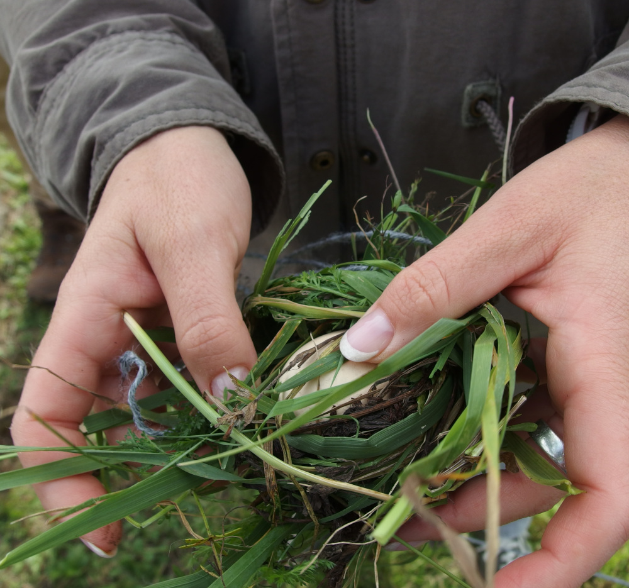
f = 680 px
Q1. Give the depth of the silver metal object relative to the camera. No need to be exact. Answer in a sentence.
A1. Measured from the camera, the silver metal object is 10in away.

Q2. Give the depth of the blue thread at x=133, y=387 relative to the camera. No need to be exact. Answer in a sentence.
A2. Measured from the camera, the blue thread at x=133, y=387 is 10in away.

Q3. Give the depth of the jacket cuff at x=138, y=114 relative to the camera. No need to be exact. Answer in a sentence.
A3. Measured from the camera, the jacket cuff at x=138, y=114 is 12in away.

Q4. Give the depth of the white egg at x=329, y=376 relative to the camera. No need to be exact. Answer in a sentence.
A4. Measured from the camera, the white egg at x=329, y=376 is 10in away.

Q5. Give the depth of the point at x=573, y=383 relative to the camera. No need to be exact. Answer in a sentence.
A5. Measured from the camera, the point at x=573, y=383 is 9in away.

